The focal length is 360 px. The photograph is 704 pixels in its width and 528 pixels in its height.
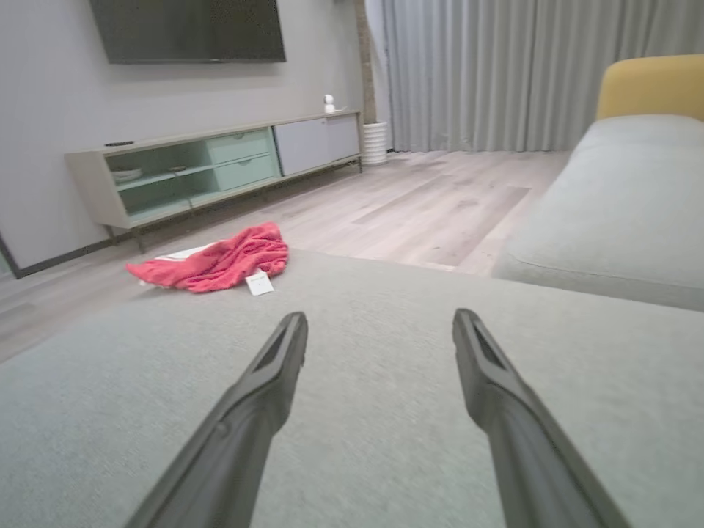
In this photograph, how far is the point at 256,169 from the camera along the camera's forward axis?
2349 millimetres

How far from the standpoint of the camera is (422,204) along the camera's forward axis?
214.6cm

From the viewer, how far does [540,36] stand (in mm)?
3032

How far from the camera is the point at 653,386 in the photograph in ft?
0.758

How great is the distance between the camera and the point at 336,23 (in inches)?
125.32

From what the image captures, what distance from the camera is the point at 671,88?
1.986m

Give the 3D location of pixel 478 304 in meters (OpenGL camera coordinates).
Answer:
(0.131, -0.042, -0.365)

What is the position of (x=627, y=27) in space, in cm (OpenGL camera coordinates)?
(209.5, 181.2, -267.5)

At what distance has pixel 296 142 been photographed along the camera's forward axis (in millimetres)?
2566

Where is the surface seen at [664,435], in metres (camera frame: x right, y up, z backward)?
(0.190, -0.104, -0.196)

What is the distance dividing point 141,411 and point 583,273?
1.832ft

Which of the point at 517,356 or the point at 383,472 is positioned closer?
the point at 383,472

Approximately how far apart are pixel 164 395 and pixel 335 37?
3537mm

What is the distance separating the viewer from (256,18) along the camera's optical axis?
2.486 metres

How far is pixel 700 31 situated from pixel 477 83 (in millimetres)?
1669

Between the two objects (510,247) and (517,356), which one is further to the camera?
(510,247)

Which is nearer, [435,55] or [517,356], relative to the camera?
[517,356]

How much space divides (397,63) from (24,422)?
423.0 centimetres

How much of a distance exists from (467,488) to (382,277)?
0.294 meters

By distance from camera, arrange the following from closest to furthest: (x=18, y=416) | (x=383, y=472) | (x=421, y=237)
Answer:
(x=383, y=472), (x=18, y=416), (x=421, y=237)

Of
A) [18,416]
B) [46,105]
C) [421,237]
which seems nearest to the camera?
[18,416]

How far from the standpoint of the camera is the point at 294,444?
239 mm

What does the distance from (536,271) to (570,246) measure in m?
0.070
